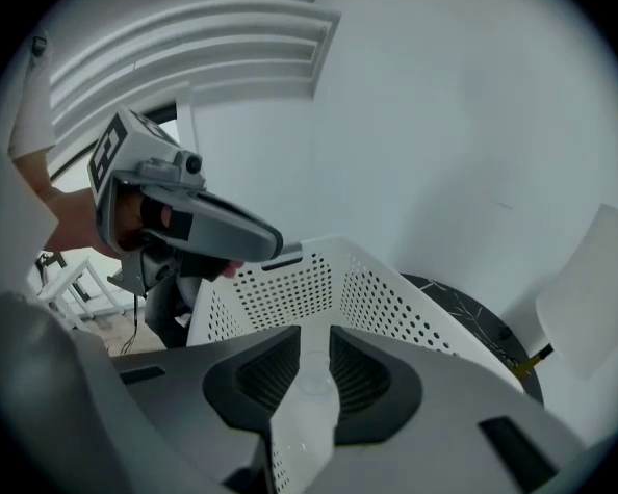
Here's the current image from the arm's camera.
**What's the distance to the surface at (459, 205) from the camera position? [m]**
0.348 m

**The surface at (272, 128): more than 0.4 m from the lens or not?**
Yes

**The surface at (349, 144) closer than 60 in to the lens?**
Yes

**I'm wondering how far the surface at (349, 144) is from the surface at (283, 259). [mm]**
760 mm

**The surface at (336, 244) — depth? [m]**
0.301 m

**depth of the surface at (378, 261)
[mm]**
215 mm

